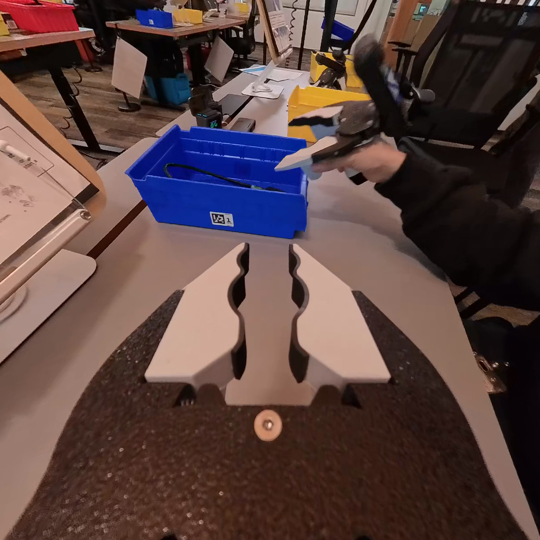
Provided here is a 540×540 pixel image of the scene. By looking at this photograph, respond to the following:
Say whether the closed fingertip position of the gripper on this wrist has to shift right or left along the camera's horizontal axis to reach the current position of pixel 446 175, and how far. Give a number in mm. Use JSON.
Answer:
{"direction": "right", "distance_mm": 253}

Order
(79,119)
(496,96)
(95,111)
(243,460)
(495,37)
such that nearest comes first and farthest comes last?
(243,460)
(495,37)
(496,96)
(79,119)
(95,111)

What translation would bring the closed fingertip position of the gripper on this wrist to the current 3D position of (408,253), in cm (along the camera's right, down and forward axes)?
(26.2, -1.7, 27.6)

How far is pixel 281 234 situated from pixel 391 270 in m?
0.205

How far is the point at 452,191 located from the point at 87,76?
5.182m

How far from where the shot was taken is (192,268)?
37.2 cm

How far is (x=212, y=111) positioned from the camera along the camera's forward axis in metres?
0.698

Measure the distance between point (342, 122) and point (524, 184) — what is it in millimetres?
1283

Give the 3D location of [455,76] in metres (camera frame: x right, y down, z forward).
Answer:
(0.978, -1.024, 1.197)

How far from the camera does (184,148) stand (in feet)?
1.666

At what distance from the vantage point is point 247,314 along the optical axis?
326mm

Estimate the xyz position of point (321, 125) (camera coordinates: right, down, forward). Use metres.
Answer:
(0.089, -0.248, 0.389)

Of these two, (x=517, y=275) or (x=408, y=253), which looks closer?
(x=517, y=275)

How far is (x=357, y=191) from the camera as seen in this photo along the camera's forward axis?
555mm

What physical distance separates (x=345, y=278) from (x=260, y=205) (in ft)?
0.608

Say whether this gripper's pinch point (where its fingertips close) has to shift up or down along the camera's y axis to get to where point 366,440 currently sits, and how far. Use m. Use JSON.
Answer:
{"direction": "down", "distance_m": 0.050}

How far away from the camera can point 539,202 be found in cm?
207.2

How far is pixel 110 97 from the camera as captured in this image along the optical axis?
292.1cm

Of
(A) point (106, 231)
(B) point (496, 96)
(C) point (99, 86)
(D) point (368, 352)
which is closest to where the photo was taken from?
(D) point (368, 352)

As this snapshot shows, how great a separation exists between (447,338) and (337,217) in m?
0.286

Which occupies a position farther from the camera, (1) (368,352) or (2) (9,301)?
(2) (9,301)

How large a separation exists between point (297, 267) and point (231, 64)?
17.964 feet

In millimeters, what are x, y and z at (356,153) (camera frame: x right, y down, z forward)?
(131, -175, 342)

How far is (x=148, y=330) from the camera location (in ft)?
0.252

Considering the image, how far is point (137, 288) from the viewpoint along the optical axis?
340 millimetres

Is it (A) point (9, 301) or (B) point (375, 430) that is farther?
(A) point (9, 301)

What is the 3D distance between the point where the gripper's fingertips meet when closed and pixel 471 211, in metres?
0.344
